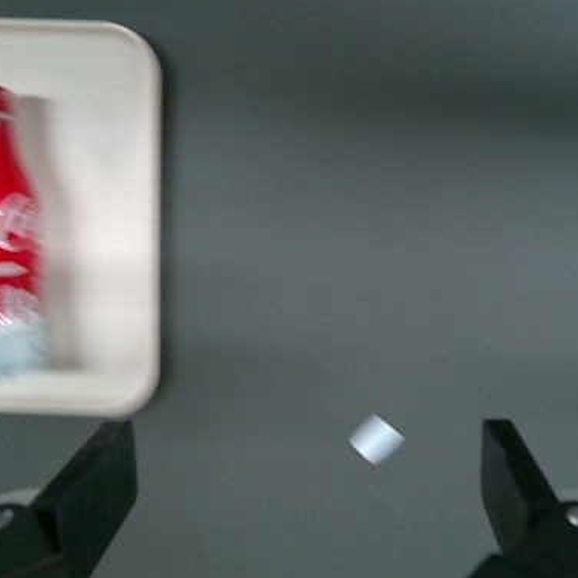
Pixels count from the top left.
1. Does reaching the tray at <133, 167> mean moving the hand left or right?
left
2. How much up-down offset separates the tray at <133, 167> from the TCP's approach line in the tool frame?
63 mm up
3. if the hand moves 600 mm straight ahead, does it still fall short of the tray at <133, 167>
Reply YES or NO.
NO
